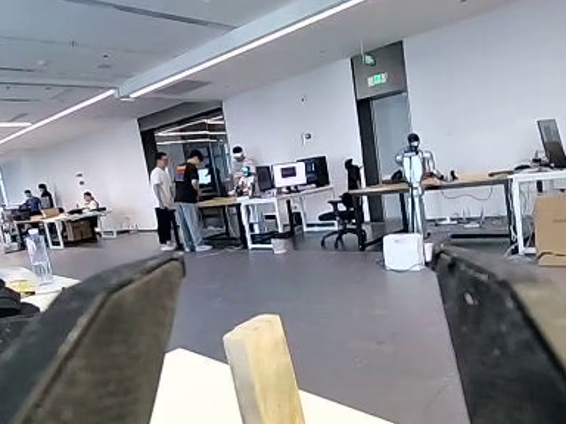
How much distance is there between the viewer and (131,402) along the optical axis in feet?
0.26

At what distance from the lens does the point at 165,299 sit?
0.306 ft

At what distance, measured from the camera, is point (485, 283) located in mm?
71

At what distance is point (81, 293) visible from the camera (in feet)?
0.25

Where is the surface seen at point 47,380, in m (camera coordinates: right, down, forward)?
(-0.032, 0.023, 0.065)

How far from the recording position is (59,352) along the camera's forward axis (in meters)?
0.07

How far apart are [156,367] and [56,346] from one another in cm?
2.5

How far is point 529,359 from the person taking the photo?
0.06 m

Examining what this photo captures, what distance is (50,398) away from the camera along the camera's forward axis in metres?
0.06

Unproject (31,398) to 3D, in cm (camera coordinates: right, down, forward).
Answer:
(-3.4, 2.5, 6.3)

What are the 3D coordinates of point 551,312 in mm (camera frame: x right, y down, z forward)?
(39, 14, 61)

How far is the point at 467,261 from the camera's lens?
8.1 cm

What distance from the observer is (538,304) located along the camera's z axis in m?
0.06
